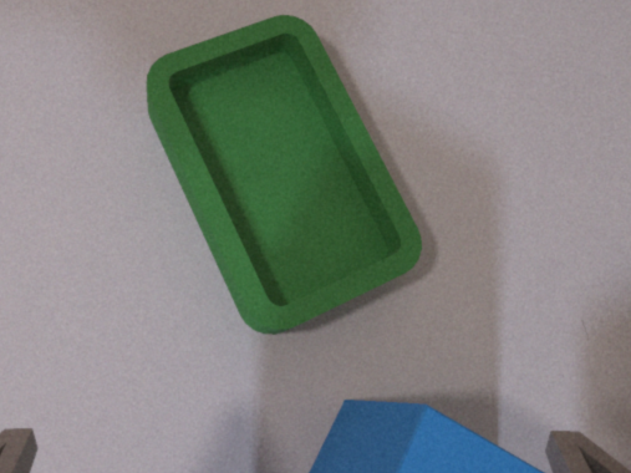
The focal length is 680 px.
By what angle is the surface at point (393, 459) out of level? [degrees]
89 degrees
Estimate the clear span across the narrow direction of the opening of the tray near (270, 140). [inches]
2 inches
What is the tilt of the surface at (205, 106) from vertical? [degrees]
90 degrees
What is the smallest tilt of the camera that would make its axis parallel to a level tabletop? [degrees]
72 degrees
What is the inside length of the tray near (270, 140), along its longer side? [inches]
3 inches
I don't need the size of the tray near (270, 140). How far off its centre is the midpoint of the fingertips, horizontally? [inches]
3 inches
